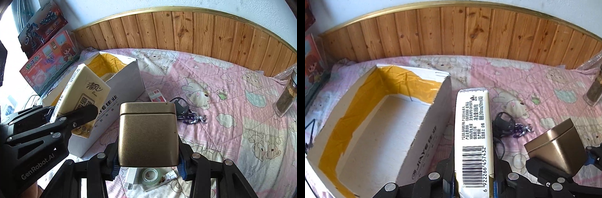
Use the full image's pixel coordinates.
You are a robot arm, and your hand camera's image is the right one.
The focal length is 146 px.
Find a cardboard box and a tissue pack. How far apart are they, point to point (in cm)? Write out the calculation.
Cardboard box: at (380, 129), depth: about 32.4 cm
Tissue pack: at (473, 143), depth: about 8.7 cm
Difference across the image: about 24.2 cm
Depth difference = 32.4 - 8.7 = 23.7 cm
Distance = sqrt(difference across the image^2 + depth difference^2) = sqrt(24.2^2 + 23.7^2) = 33.9 cm
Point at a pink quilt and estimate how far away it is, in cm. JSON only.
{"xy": [557, 86], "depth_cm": 48.6}
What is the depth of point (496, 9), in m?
0.420
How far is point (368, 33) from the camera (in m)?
0.440
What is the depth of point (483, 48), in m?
0.548
